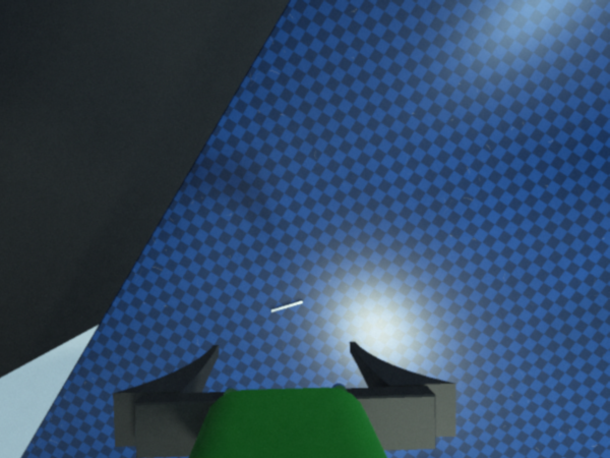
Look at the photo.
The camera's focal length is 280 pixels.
left or right of the jaws: pixel (105, 335)
Answer: left
To point the jaws dead-on at pixel (434, 370), how much should they move horizontally and vertically in the gripper's own frame? [m]
Answer: 0.145 to the right / 0.069 down
how much distance between gripper fingers and the driver bit
[m] Digits only.
Answer: 0.111
